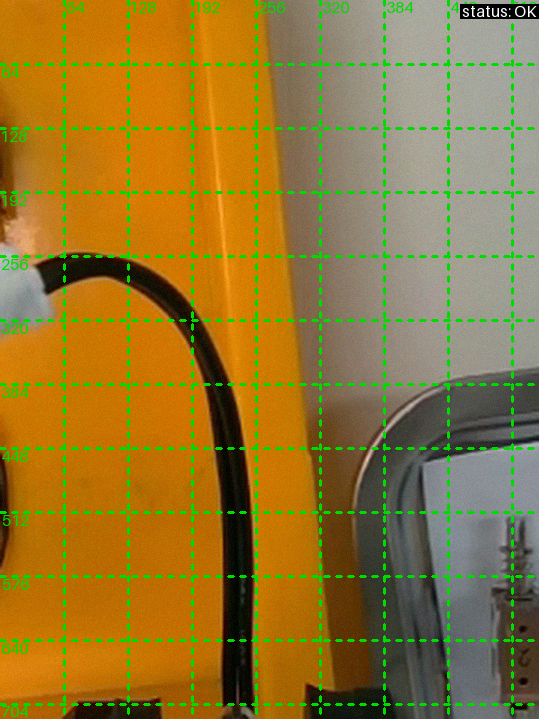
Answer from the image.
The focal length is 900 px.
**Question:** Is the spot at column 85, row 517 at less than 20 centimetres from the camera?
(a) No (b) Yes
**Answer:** (a) No

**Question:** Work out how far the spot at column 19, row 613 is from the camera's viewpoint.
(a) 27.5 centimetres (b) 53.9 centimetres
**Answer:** (a) 27.5 centimetres

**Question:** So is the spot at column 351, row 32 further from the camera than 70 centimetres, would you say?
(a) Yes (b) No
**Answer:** (b) No

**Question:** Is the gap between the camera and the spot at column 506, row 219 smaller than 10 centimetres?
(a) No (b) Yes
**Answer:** (a) No

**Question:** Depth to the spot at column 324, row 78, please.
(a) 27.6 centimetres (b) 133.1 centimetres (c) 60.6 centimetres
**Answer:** (a) 27.6 centimetres

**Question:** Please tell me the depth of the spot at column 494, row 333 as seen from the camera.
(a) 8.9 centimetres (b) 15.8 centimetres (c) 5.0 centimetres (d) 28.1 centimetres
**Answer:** (d) 28.1 centimetres

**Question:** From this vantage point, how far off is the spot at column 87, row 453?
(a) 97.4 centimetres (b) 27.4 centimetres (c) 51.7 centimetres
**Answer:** (b) 27.4 centimetres

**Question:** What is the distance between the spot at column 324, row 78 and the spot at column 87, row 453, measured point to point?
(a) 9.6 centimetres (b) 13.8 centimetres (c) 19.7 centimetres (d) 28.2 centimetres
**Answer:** (b) 13.8 centimetres

